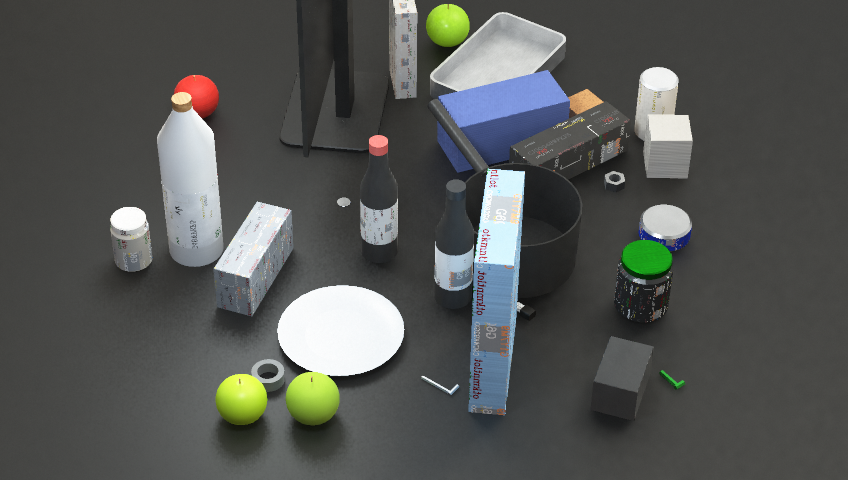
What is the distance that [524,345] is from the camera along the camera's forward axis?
2.86 metres

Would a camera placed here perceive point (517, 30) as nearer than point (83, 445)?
No

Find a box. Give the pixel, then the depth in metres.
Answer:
[495, 291], 2.580 metres

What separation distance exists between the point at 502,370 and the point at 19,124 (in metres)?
1.07

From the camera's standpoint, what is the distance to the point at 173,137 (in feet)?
9.25

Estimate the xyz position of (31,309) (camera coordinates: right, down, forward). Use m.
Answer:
(-0.618, 0.109, 2.907)

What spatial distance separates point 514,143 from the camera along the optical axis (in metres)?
3.16

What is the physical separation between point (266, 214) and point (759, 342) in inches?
31.58

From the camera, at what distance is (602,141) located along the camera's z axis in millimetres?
3145

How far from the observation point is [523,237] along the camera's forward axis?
3035mm

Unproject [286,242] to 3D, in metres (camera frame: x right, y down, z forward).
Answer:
(-0.221, 0.004, 2.974)

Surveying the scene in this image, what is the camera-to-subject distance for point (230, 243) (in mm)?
2898

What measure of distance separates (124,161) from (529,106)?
0.70 m

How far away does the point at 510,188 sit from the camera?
2661 mm

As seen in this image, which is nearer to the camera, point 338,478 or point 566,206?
point 338,478

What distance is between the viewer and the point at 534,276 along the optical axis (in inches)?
114.39

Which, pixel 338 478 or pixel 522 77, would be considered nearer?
pixel 338 478

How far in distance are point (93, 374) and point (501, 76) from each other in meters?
0.98
